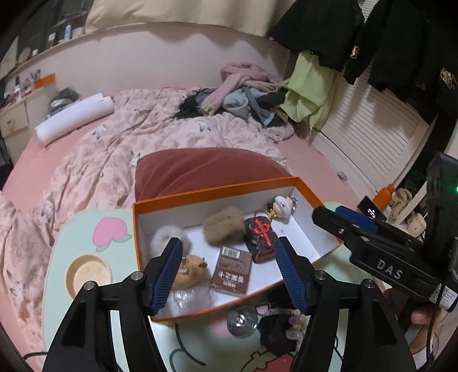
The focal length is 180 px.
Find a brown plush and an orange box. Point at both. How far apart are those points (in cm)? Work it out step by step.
Brown plush: pixel (225, 226), depth: about 20.8 cm
Orange box: pixel (185, 211), depth: about 20.9 cm
Difference in the image plane: about 5.1 cm
Depth difference = 20.9 - 20.8 = 0.1 cm
Total distance = sqrt(difference in the image plane^2 + depth difference^2) = sqrt(5.1^2 + 0.1^2) = 5.1 cm
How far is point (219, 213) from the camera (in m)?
0.219
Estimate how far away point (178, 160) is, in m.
0.347
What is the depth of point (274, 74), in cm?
115.4
